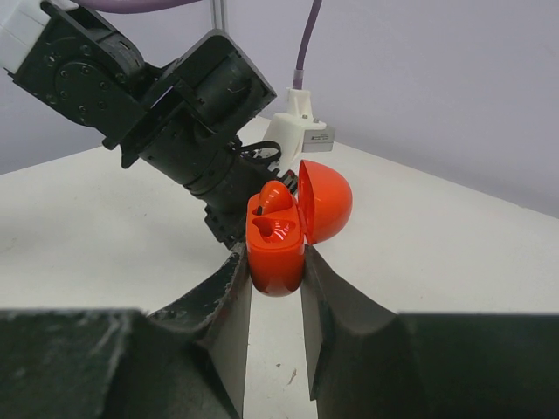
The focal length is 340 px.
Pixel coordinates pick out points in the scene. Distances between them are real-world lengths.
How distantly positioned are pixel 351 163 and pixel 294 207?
0.545 meters

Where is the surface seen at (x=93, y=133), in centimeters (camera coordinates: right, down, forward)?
(-41.8, -17.6, 75.3)

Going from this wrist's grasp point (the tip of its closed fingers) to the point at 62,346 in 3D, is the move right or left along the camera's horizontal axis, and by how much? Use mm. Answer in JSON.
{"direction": "left", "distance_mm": 19}

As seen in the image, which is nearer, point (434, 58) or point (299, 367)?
point (299, 367)

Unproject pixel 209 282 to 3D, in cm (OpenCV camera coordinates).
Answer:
(-2.1, 2.1, 10.0)

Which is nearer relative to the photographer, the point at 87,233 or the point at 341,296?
the point at 341,296

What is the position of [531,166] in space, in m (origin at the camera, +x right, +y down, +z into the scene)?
(0.394, -0.072, 0.529)

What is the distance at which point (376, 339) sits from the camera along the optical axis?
4.3 centimetres

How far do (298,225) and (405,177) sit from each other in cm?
53.9

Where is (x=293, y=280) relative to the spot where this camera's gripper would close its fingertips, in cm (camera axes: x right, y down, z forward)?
(0.6, 0.6, -3.0)

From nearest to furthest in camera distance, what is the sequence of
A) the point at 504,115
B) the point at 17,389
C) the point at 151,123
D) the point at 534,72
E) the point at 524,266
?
1. the point at 17,389
2. the point at 151,123
3. the point at 524,266
4. the point at 534,72
5. the point at 504,115

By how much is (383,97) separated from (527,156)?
26.1 centimetres

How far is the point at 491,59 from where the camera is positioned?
50.8 centimetres

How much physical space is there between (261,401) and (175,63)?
28.0 centimetres

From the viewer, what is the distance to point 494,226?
493mm

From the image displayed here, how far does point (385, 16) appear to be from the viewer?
0.585 meters

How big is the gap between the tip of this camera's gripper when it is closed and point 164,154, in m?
0.163

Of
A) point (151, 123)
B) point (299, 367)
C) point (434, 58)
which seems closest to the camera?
point (151, 123)

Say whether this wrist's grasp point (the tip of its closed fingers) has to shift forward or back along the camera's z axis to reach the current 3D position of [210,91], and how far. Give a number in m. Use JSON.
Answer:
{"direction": "forward", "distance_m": 0.102}

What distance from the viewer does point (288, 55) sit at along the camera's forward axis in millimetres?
760

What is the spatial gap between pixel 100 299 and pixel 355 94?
57.9 centimetres

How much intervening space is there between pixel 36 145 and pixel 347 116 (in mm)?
641

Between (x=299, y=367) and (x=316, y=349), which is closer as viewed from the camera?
(x=316, y=349)

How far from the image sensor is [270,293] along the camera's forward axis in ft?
0.398

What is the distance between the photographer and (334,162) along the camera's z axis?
655 millimetres

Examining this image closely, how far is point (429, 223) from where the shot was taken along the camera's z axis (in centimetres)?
49.6

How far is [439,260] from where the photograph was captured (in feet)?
1.408
